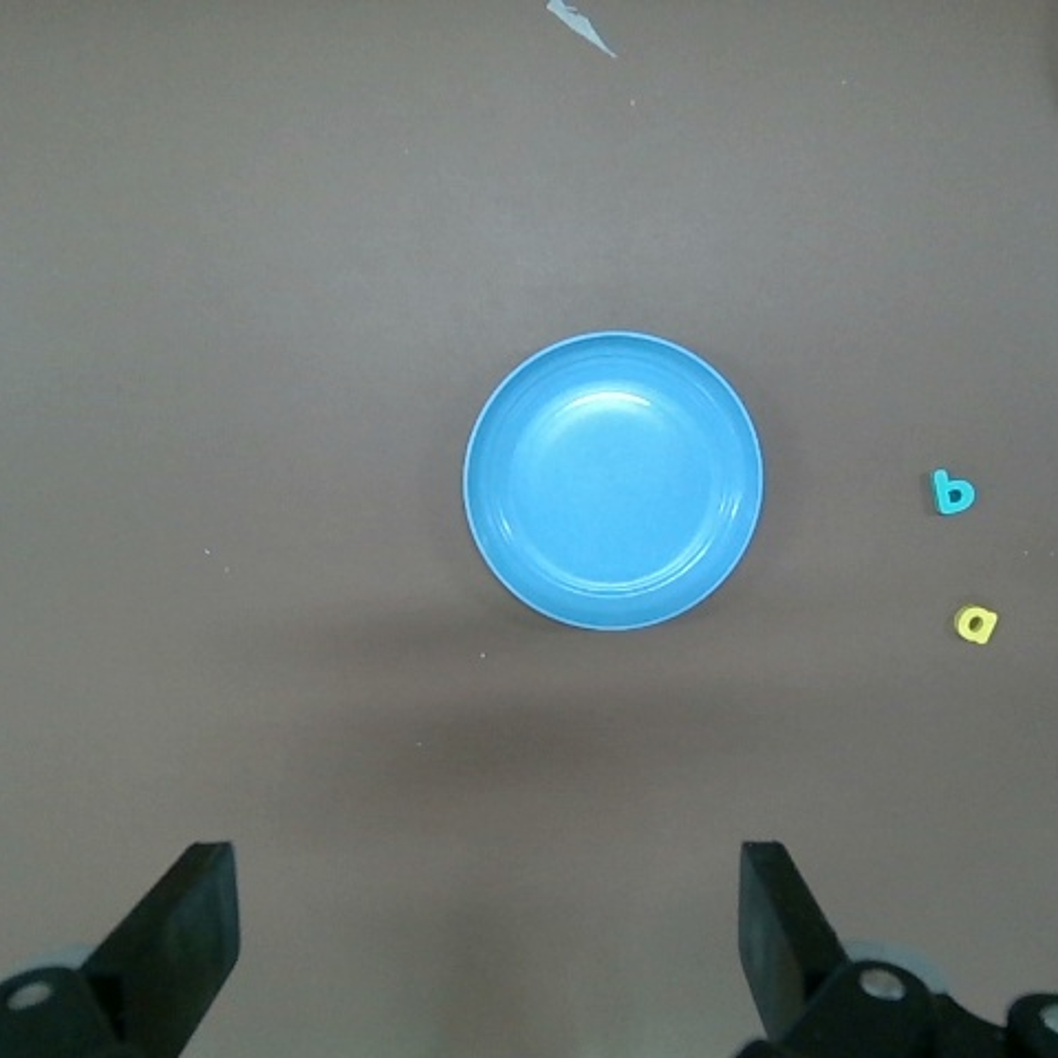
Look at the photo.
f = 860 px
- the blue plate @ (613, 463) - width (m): 0.194
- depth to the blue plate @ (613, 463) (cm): 57.7
